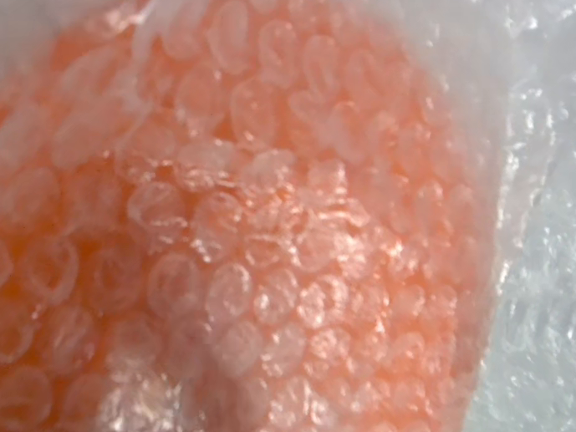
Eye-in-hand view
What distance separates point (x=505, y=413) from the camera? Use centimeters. Around 20.6 centimeters.
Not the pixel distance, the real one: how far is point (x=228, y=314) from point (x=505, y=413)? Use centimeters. Around 12.8 centimeters.
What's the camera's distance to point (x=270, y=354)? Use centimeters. Around 11.5 centimeters.
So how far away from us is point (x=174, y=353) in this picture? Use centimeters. Around 10.2 centimeters.
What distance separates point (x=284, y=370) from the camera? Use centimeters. Around 11.8 centimeters.
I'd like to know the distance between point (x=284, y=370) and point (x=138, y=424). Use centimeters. Around 3.1 centimeters.
